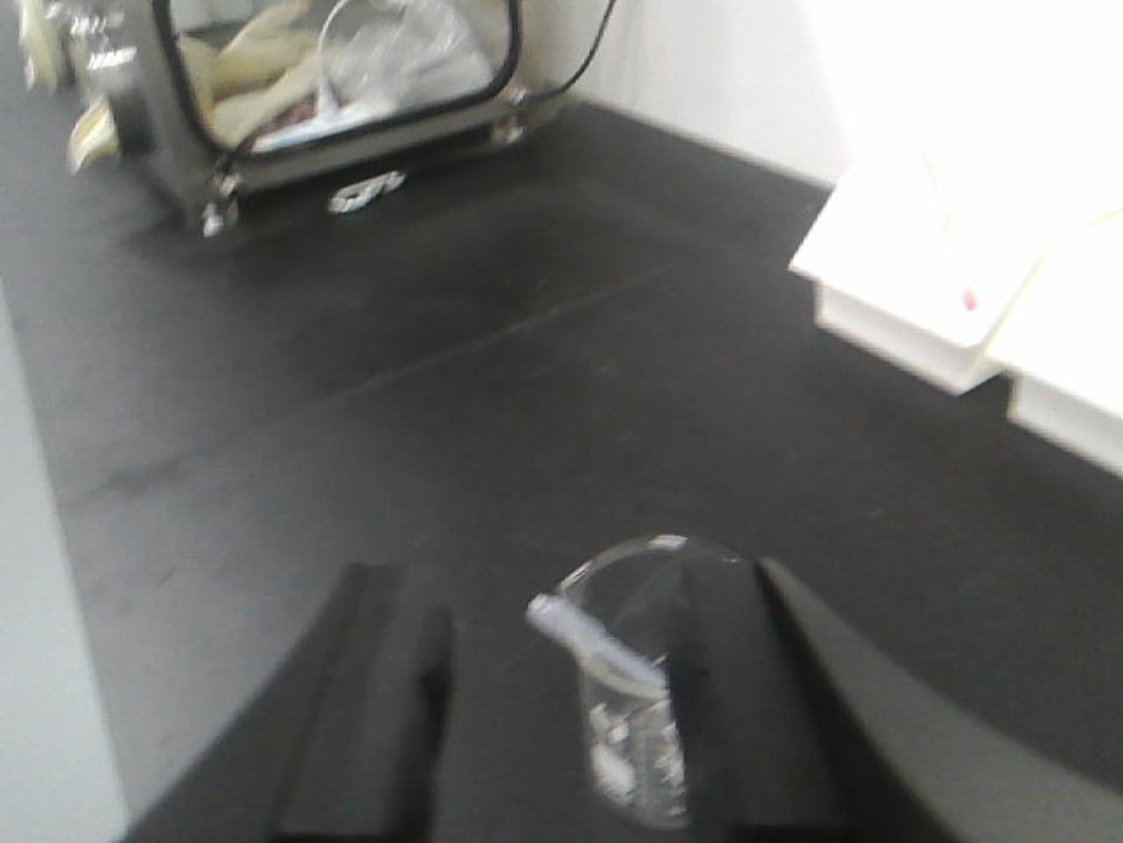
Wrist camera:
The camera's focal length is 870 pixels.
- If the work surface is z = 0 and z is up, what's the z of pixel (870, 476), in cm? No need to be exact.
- about 0 cm
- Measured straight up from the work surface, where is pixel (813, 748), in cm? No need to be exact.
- about 29 cm
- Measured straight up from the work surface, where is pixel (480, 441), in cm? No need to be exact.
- about 0 cm
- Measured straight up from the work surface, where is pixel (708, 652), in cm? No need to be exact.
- about 29 cm
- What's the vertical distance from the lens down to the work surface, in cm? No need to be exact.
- about 36 cm
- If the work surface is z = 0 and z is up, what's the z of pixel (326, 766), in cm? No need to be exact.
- about 30 cm
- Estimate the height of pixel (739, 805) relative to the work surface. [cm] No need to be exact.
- about 29 cm
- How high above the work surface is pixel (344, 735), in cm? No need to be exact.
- about 29 cm
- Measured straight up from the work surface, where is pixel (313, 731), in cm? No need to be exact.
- about 29 cm
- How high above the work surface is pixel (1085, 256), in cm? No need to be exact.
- about 11 cm
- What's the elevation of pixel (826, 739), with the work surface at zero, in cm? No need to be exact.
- about 29 cm
